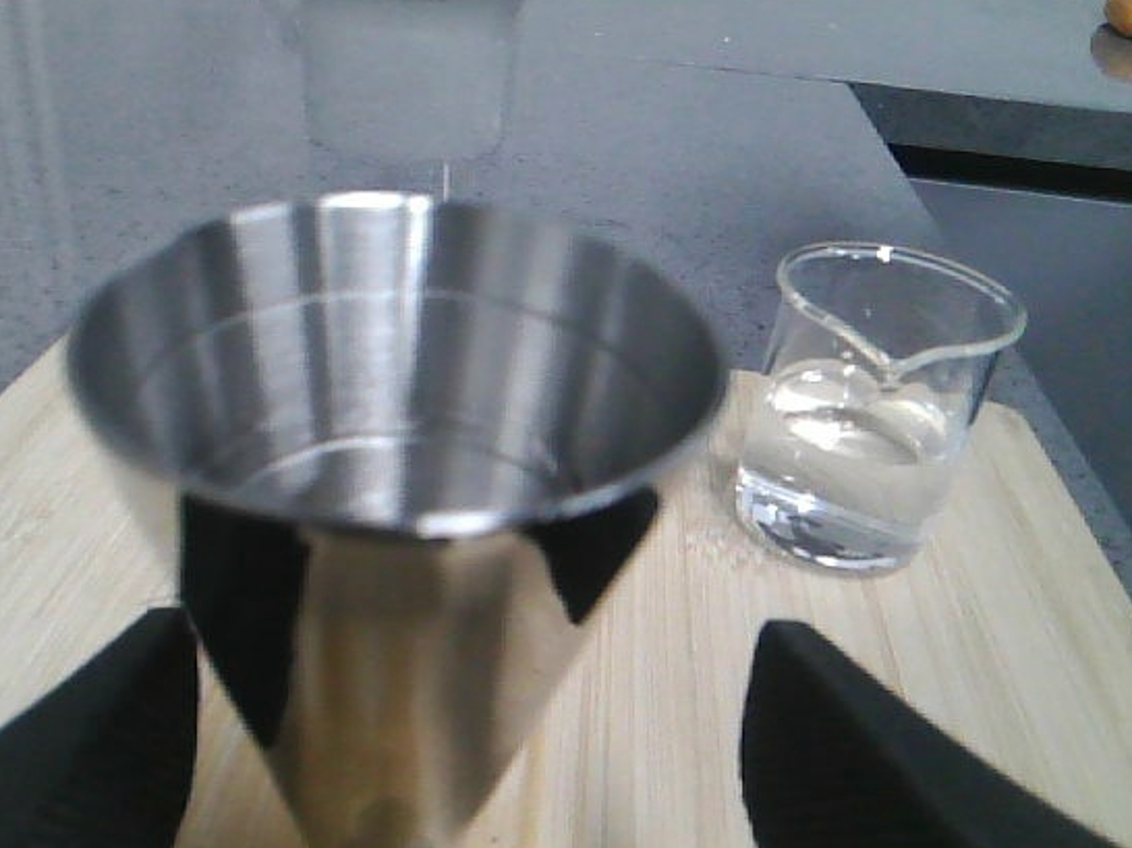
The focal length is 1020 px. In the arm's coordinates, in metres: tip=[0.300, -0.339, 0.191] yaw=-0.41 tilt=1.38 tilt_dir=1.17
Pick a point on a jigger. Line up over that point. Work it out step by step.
Jigger: pixel (407, 500)
Where the gripper would land: (476, 684)
Error right in the image ≈ -0.008 m
Error up in the image ≈ 0.002 m
Image right, in the arm's axes = (cos(yaw), sin(yaw)) = (cos(-0.41), sin(-0.41)) = (0.917, -0.399)
Image up, in the arm's axes = (-sin(yaw), cos(yaw)) = (0.399, 0.917)
Move = error right × image right + error up × image up = -0.008 × (0.917, -0.399) + 0.002 × (0.399, 0.917) = (-0.007, 0.005) m
Target = tip + move = (0.300, -0.339) + (-0.007, 0.005) = (0.293, -0.334) m
Length of the move = √((-0.007)² + 0.005²) = 0.009 m
Already lined up (within 0.02 m)? 0.009 < 0.02, so yes
